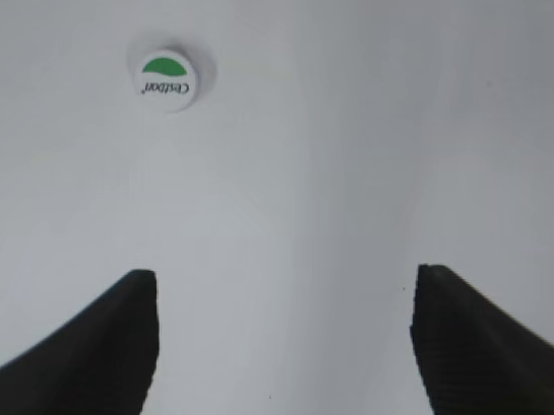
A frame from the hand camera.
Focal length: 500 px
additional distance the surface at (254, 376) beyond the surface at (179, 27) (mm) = 47
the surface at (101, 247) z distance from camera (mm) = 275
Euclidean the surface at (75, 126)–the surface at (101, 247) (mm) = 65
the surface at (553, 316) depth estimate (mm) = 289
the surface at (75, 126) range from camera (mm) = 259
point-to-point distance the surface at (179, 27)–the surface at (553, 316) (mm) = 262
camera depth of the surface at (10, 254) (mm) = 275
